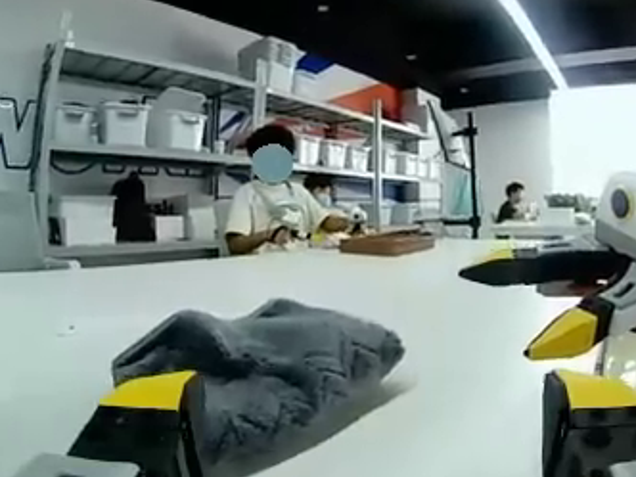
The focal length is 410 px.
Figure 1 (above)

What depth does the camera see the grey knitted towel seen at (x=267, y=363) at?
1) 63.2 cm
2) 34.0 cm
2)
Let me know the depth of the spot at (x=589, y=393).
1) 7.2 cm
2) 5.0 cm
1)
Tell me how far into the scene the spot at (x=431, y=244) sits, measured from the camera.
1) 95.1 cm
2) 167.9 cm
2)
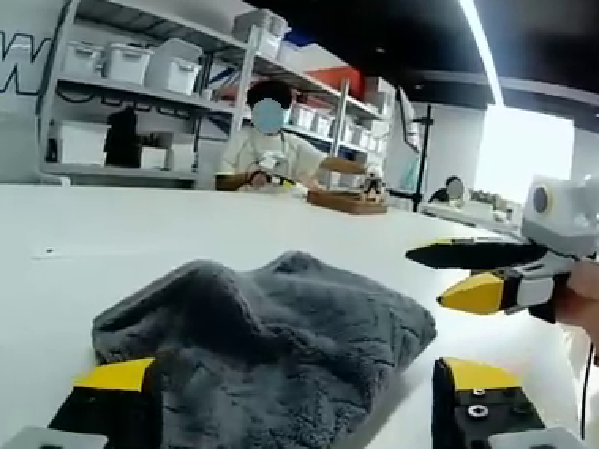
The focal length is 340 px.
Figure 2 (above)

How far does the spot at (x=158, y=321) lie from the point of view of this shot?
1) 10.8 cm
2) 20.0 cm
2)
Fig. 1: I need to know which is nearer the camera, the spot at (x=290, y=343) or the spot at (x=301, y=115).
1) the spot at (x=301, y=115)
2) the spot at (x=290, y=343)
2)
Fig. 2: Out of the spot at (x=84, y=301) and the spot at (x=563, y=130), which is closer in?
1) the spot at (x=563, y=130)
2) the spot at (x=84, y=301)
2)
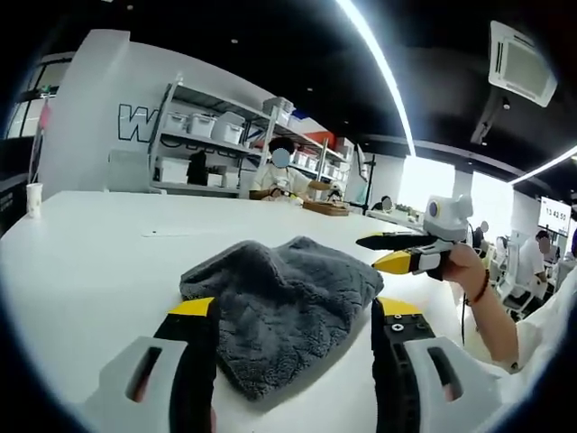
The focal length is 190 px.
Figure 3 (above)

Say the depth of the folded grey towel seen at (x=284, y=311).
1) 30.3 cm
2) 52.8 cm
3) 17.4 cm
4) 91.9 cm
3)
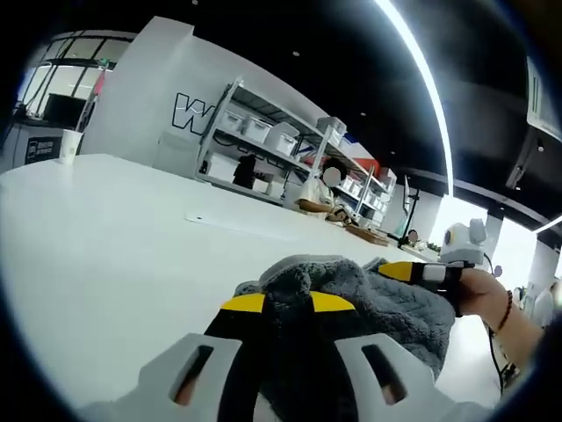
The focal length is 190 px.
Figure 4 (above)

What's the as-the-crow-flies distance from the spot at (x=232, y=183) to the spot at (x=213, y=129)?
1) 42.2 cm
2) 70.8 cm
2)
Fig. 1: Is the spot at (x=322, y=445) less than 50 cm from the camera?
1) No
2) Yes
2)
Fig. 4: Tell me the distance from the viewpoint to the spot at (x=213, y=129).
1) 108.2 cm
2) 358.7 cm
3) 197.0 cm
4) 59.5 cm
3)
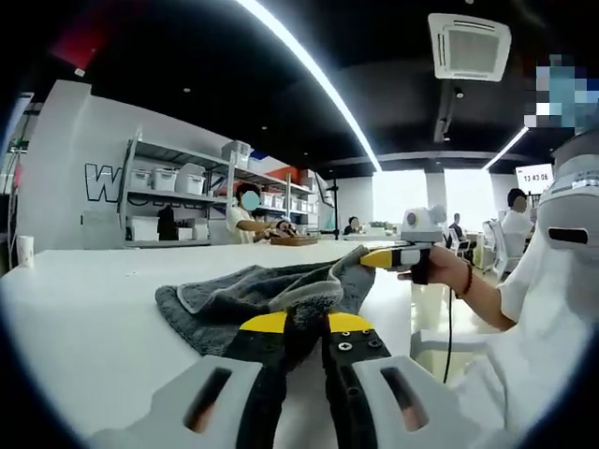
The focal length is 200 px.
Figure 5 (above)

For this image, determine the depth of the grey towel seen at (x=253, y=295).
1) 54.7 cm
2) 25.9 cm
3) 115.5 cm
2)
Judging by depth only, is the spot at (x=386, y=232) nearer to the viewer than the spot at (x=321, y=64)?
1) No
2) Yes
1)
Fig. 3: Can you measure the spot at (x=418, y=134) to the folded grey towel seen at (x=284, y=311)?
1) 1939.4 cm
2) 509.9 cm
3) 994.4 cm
2)
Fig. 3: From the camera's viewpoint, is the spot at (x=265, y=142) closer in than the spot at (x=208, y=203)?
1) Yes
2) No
2)
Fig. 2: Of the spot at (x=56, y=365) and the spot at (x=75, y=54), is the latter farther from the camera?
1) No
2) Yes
2)
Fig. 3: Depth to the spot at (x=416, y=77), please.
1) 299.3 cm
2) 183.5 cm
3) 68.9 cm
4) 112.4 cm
2)
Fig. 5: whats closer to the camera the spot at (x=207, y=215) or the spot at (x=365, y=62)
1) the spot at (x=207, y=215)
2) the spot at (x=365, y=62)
2)
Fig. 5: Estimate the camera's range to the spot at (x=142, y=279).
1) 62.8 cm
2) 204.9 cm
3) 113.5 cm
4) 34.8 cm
4)
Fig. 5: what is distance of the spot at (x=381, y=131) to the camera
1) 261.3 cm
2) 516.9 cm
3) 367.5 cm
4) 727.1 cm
3)
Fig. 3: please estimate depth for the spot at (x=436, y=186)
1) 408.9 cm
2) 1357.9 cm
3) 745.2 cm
1)
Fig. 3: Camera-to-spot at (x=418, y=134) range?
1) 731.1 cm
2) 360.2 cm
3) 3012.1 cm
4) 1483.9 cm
2)
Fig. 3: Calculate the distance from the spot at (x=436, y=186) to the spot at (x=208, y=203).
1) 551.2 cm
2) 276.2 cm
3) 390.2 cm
1)
